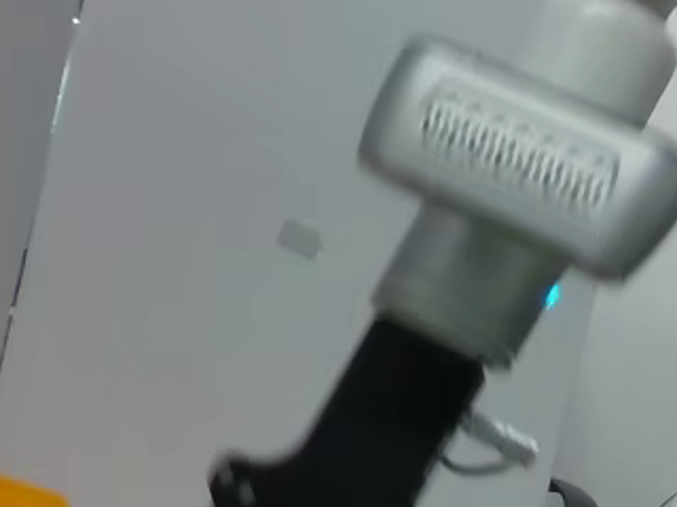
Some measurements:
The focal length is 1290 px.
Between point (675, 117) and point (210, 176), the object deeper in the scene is point (675, 117).
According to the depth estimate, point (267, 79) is 0.89 metres from the camera.
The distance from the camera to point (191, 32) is 0.90 metres.
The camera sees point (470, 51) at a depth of 0.87 metres.
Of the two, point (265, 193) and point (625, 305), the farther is point (625, 305).
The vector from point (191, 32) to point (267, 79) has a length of 0.06 metres.
